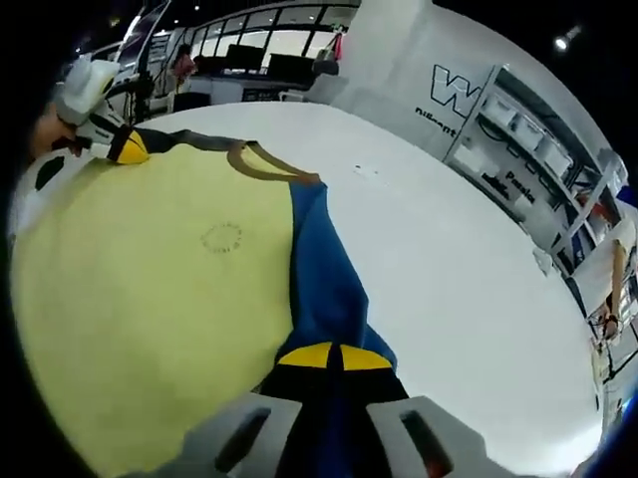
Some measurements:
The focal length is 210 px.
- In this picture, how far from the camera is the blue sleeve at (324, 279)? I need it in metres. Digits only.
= 0.141
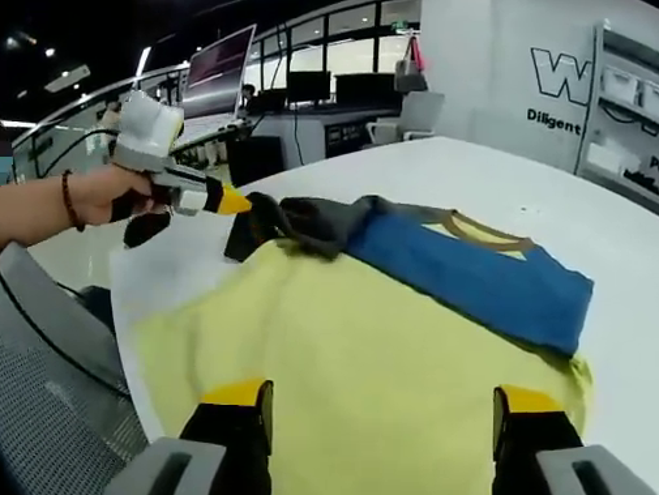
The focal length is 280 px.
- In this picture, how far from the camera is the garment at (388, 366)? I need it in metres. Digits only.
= 0.184
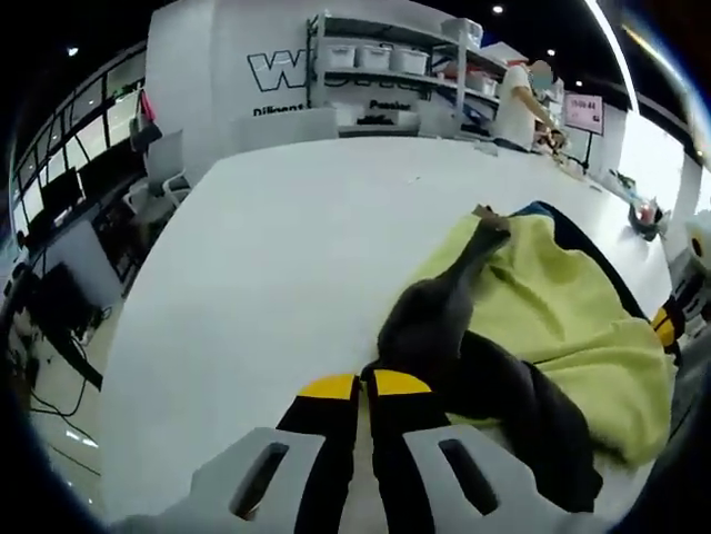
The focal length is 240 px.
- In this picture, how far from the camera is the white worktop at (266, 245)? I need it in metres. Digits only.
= 0.247
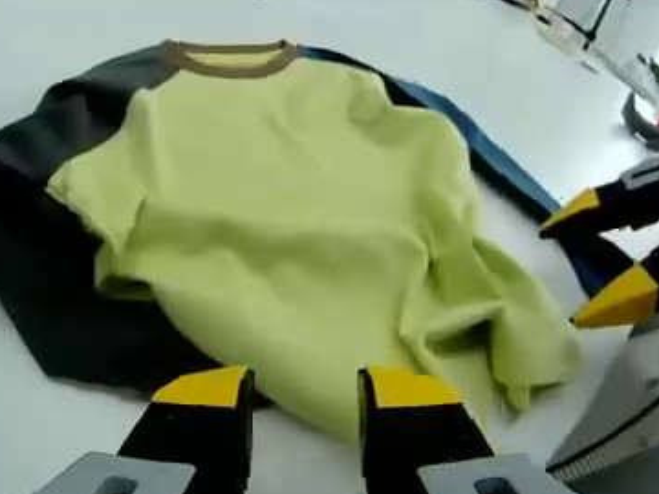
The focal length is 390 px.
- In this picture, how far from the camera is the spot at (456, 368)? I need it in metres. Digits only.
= 0.190
